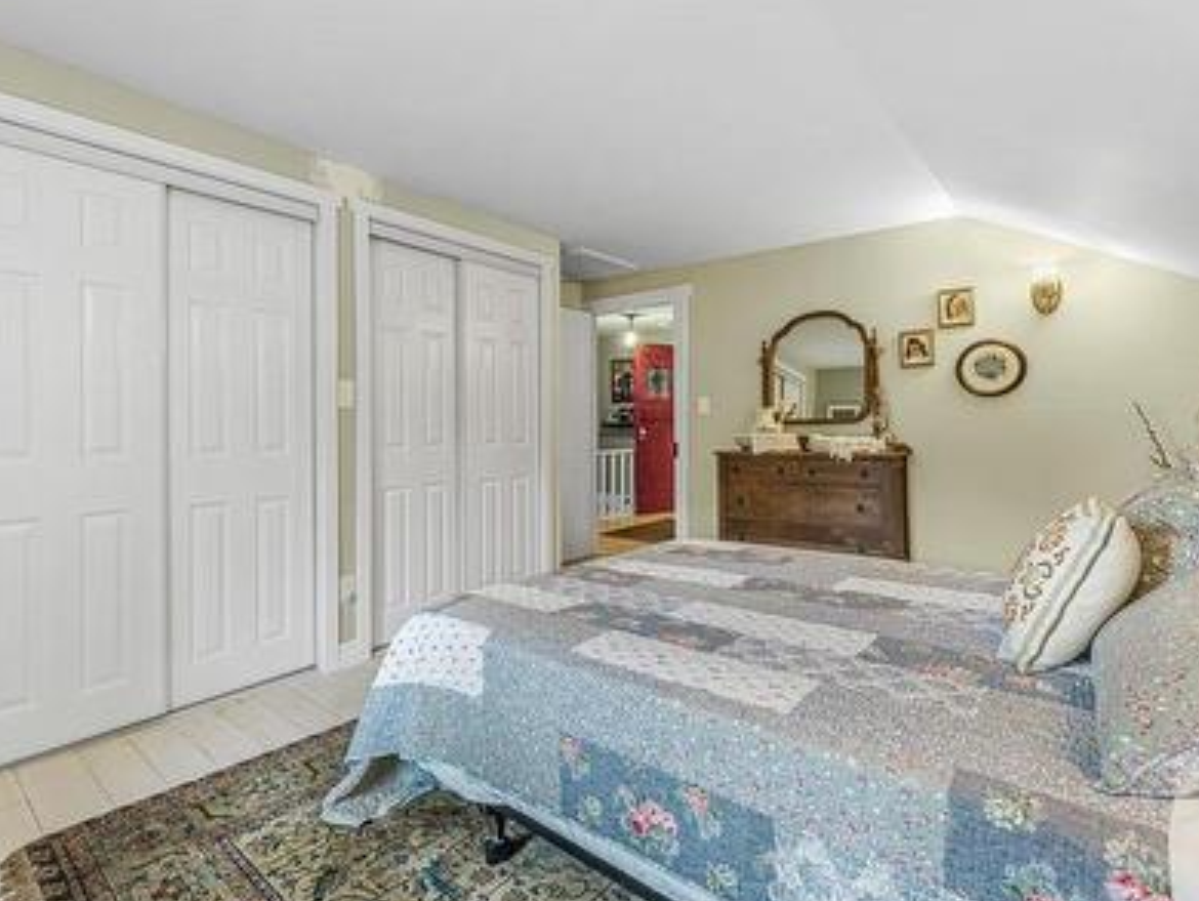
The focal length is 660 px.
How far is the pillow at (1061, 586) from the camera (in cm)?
125.1
